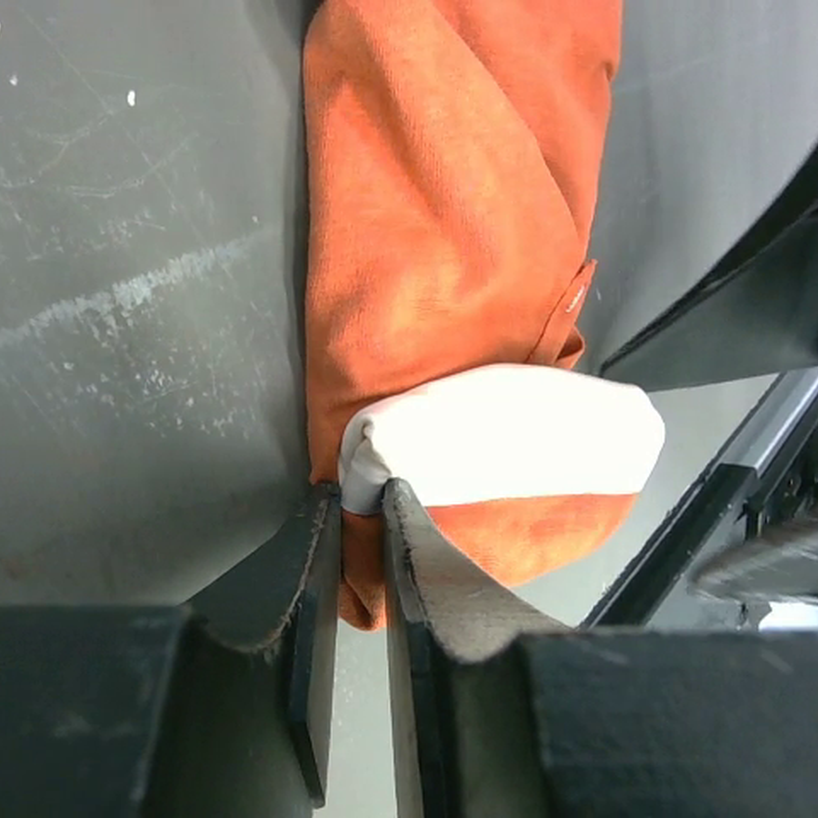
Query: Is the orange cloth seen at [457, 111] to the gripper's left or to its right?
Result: Right.
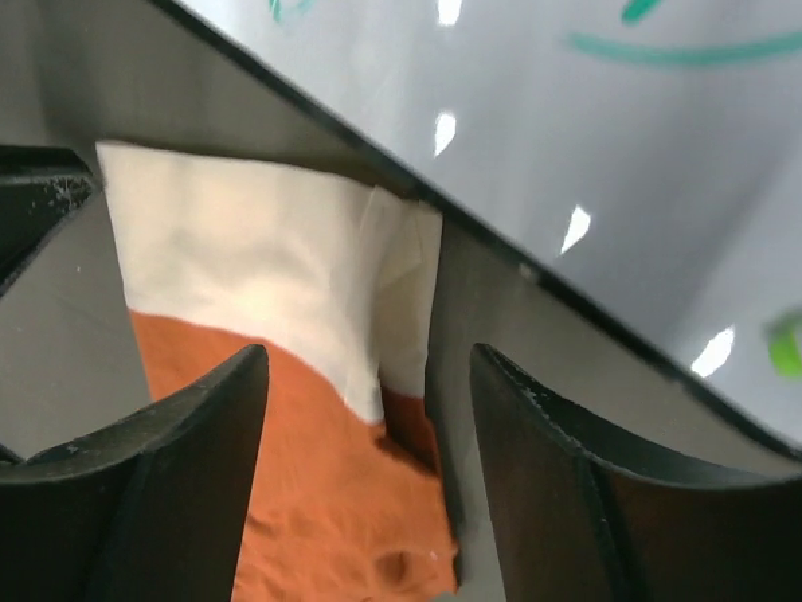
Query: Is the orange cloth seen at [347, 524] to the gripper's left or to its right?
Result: Left.
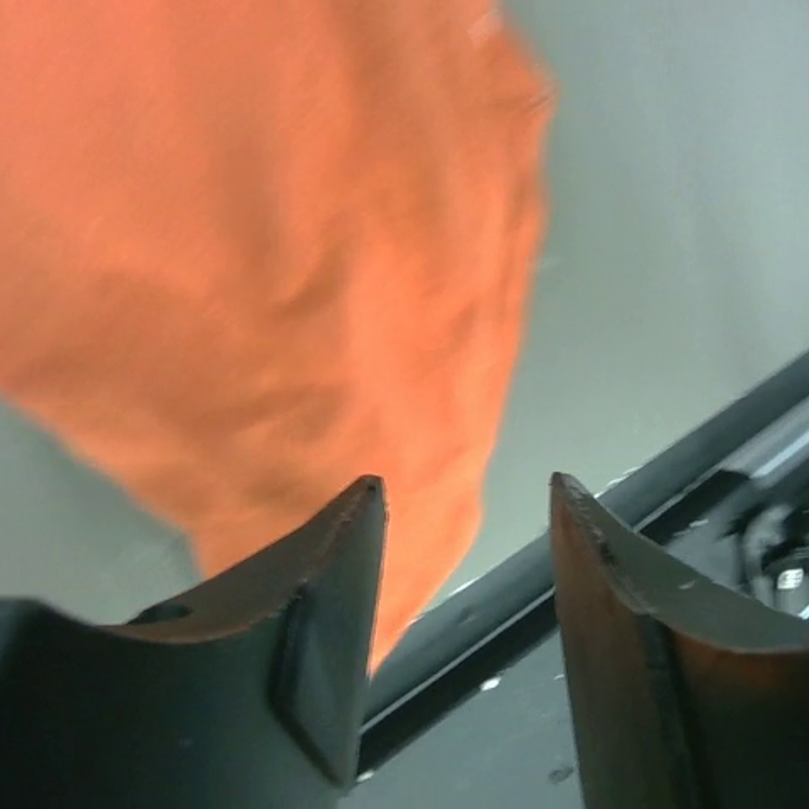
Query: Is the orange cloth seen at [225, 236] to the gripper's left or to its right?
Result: Left.
